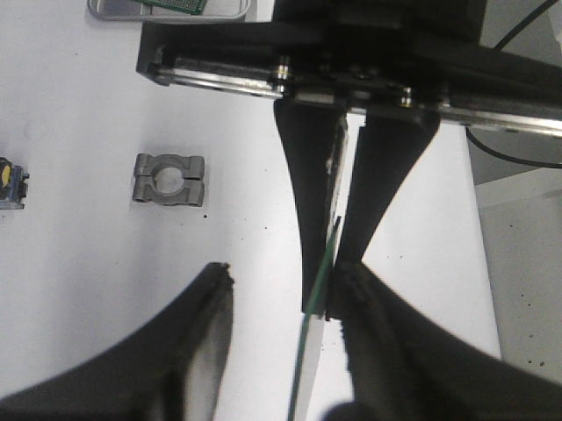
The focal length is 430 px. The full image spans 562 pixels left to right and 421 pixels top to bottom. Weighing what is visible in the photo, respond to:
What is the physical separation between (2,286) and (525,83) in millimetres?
353

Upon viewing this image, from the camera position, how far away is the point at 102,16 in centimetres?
38.9

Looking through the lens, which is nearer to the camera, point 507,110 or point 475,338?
point 507,110

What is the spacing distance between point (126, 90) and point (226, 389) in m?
0.254

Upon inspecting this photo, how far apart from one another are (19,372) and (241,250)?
0.569 ft

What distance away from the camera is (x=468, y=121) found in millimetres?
145

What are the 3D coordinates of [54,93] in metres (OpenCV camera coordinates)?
(-0.194, -0.084, 0.372)

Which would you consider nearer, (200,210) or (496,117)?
(496,117)

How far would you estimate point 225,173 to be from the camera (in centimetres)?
35.0

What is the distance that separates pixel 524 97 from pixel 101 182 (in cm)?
30.6

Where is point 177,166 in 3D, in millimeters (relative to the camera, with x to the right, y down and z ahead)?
(-83, -20, 342)

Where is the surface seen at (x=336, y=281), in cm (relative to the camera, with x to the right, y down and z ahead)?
(1.7, 2.7, 13.0)

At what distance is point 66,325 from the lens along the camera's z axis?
0.311 m

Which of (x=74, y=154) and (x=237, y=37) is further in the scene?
(x=74, y=154)

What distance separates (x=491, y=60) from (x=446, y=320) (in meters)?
0.236

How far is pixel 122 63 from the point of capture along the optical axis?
0.382 meters

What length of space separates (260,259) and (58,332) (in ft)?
0.500

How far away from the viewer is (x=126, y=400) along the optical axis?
6.1cm

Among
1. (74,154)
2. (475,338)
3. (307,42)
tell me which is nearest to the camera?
(307,42)

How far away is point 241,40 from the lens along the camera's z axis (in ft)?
0.463

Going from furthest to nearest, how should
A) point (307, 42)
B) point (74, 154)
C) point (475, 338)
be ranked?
point (74, 154) > point (475, 338) > point (307, 42)

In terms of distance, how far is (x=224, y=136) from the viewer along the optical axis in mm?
360

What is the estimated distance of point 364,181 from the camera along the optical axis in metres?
0.138
